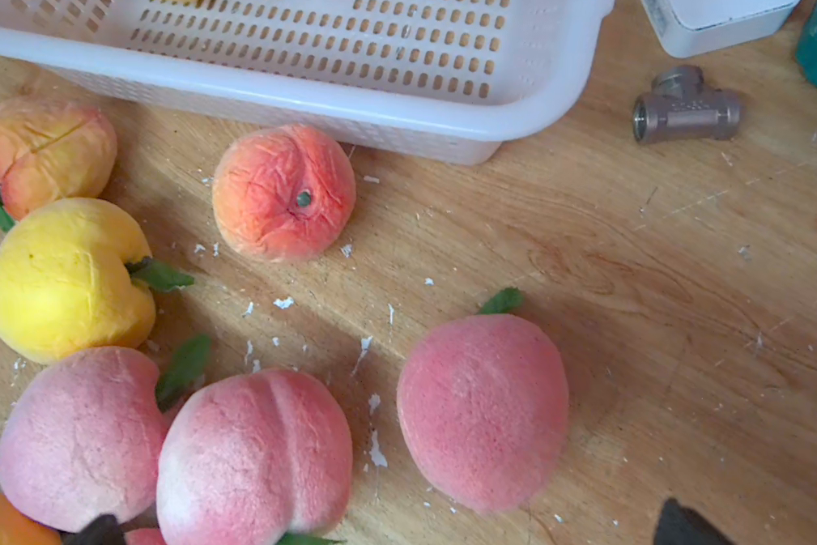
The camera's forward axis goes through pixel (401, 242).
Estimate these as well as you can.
Taking the point where the gripper's fingers meet when closed as the origin, give the x, y, z location of the metal tee fitting in m along the camera axes, x right, y down, z forward.

0.153, -0.108, 0.190

Estimate the lone pink peach's position minus the fingertip point, component-wise along the camera axes x right, y down, z forward, in m.

0.033, 0.014, 0.112

